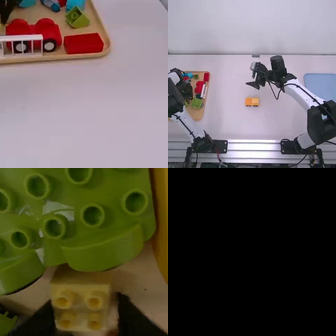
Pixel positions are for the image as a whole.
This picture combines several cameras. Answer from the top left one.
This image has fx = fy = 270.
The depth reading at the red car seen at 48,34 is forty-seven centimetres.
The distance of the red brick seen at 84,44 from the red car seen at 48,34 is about six centimetres.
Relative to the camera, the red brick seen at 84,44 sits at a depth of forty-eight centimetres.
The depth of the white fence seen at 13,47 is forty-four centimetres.
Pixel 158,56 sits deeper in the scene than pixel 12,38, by nine centimetres.
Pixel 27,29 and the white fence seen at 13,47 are five centimetres apart.
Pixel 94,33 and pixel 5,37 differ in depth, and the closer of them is pixel 5,37.
